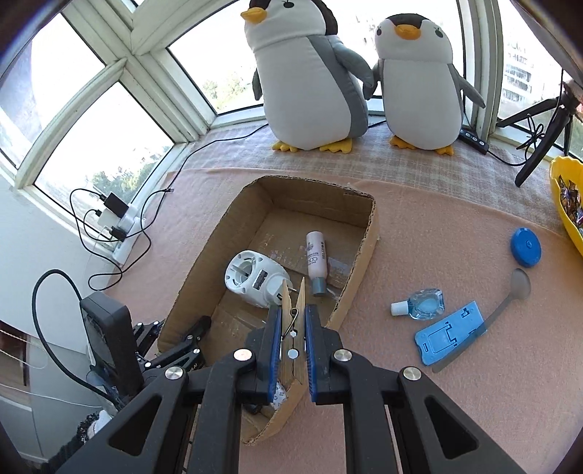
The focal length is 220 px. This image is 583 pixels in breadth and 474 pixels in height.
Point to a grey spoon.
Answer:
(510, 295)

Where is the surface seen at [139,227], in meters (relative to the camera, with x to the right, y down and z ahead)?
(-0.380, -0.064, 0.460)

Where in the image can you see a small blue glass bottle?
(423, 305)

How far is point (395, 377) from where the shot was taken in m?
0.065

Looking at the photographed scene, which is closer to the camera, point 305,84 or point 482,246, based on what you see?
point 482,246

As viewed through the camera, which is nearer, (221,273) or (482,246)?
(482,246)

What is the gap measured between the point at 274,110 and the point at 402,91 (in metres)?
0.203

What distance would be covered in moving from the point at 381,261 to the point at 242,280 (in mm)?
156

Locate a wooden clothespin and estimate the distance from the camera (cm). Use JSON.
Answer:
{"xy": [293, 314], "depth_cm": 11.9}

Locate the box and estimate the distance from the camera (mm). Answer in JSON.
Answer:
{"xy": [364, 252], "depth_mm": 194}

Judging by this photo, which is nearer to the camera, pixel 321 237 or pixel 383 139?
pixel 321 237

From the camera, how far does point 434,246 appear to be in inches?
8.63

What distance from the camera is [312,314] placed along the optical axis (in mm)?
107

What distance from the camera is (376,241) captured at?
245 mm

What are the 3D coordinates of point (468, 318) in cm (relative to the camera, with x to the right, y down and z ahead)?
(17.6, 6.5, 16.8)

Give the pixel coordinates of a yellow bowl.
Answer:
[563, 204]

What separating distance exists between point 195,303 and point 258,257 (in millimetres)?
109

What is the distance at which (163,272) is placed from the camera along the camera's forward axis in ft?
1.204

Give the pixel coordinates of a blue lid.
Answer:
[525, 247]

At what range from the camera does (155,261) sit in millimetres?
392

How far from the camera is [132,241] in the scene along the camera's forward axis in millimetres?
454

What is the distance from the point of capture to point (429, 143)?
0.847 feet

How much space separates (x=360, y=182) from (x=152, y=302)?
401 mm
